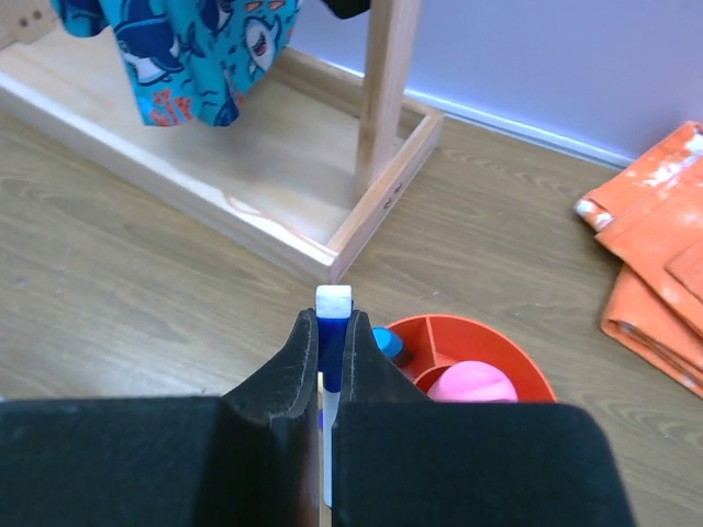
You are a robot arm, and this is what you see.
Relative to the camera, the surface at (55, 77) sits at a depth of 54 centimetres.
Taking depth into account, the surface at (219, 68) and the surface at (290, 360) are 34 centimetres apart.
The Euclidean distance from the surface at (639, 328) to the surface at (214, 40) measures 46 centimetres.
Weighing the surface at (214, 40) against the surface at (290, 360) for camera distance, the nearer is the surface at (290, 360).
